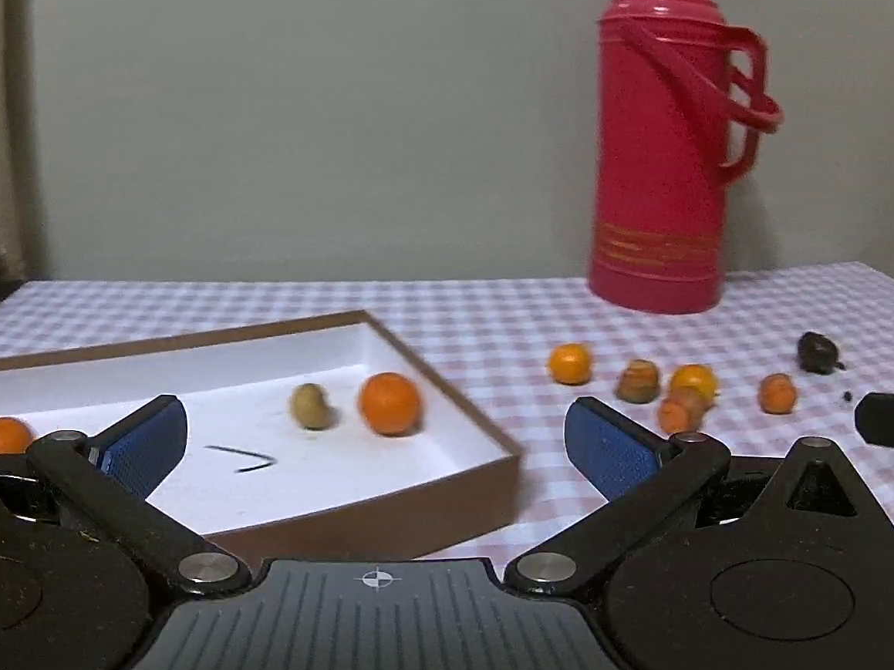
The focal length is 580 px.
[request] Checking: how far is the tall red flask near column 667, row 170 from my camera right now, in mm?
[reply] Estimated at 493 millimetres.
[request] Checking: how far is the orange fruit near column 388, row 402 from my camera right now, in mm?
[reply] Estimated at 341 millimetres.
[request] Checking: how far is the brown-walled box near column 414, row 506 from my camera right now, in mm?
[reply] Estimated at 236 millimetres.
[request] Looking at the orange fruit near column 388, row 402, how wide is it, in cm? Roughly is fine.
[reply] 4 centimetres wide.
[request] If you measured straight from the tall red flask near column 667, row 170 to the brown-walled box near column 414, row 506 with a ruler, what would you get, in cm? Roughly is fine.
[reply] About 41 centimetres.
